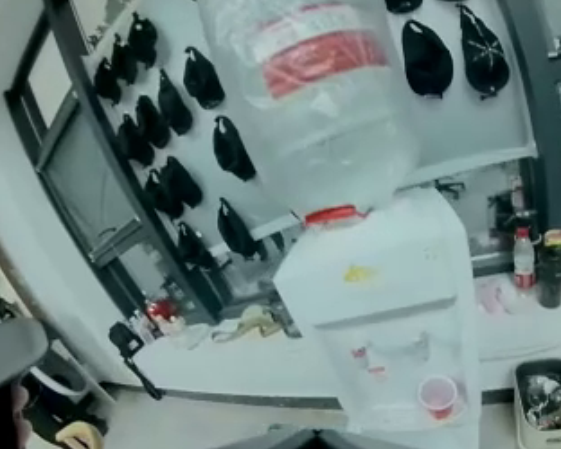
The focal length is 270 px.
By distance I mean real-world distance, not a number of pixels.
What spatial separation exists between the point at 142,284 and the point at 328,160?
6.491 feet

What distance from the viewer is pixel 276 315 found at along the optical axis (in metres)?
1.036

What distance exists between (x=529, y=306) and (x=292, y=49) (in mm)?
910

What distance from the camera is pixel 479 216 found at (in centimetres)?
92.4

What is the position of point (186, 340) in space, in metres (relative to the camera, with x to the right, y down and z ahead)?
(-0.531, 0.601, 1.369)

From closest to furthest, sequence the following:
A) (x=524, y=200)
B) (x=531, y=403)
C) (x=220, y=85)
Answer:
(x=531, y=403), (x=524, y=200), (x=220, y=85)

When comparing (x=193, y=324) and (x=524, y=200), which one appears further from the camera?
(x=193, y=324)

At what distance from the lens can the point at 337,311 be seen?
1.321 feet

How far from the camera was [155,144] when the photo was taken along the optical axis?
1.295 m

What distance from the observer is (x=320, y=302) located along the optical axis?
409 millimetres

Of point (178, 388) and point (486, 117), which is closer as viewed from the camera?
point (486, 117)

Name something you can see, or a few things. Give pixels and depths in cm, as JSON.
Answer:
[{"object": "cup", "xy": [436, 397], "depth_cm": 41.2}]

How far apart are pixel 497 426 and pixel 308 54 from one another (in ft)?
3.727

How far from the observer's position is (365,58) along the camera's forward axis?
346 millimetres

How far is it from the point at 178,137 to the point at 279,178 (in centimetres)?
97.1

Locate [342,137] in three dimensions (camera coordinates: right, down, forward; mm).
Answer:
(77, -115, 354)

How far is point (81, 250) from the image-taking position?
1851 mm

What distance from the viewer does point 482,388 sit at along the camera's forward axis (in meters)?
0.654
